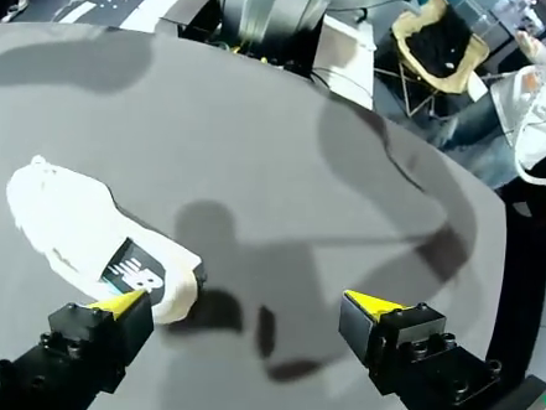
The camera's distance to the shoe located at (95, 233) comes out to 27.5 centimetres.
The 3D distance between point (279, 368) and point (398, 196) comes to 32.1 centimetres.
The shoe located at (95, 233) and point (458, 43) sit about 205.5 centimetres from each other.
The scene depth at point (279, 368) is 30.0 centimetres.
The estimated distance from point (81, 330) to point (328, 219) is 33.2 centimetres.
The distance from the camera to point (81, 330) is 5.8 centimetres.
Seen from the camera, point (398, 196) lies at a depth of 40.3 centimetres.
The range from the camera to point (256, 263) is 32.2 centimetres.
